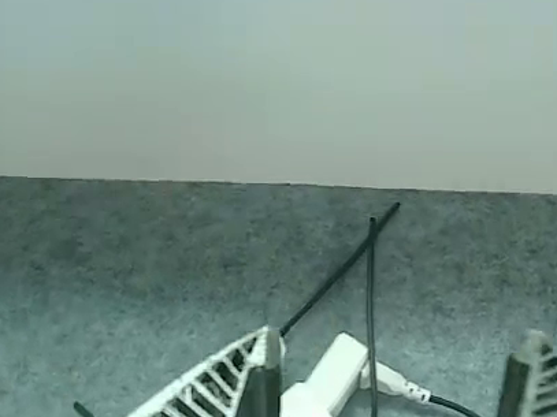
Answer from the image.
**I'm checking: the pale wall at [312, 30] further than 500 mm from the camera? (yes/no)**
no

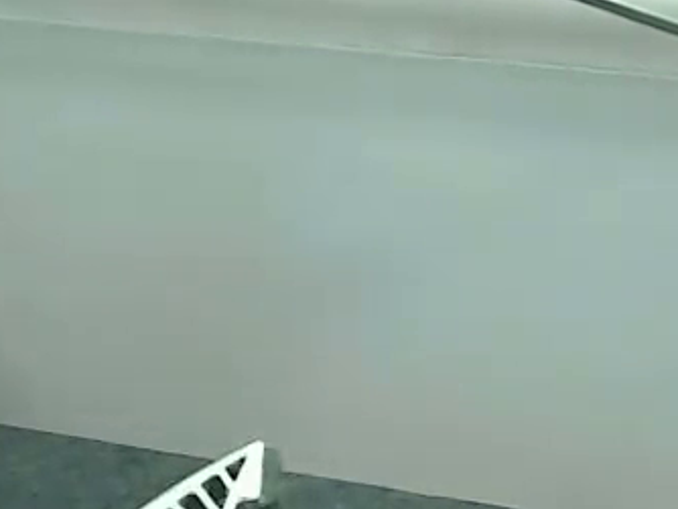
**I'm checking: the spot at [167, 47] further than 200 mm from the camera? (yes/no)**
yes

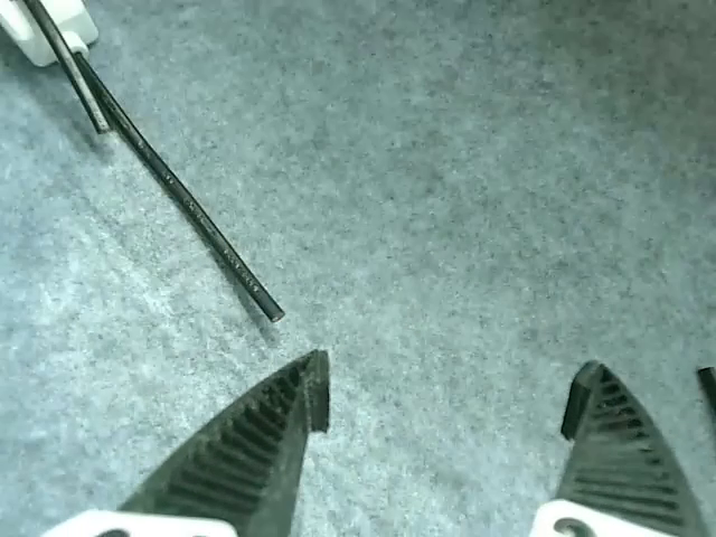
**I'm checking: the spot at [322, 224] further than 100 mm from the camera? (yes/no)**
yes

